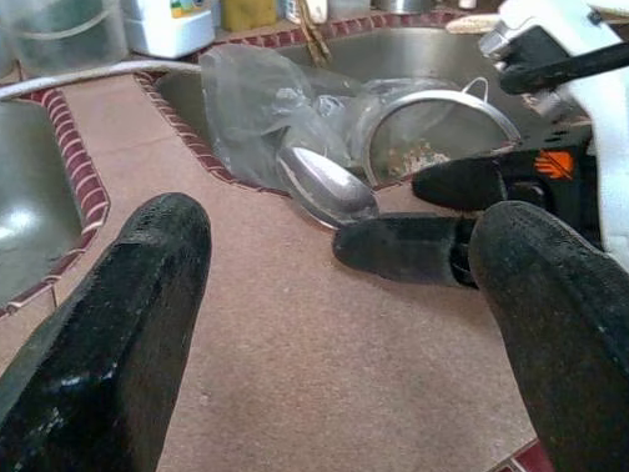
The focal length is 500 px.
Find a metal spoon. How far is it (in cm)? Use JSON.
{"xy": [318, 184], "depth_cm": 26.0}
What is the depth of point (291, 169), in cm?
26.9
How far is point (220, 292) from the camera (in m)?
0.220
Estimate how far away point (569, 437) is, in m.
0.071
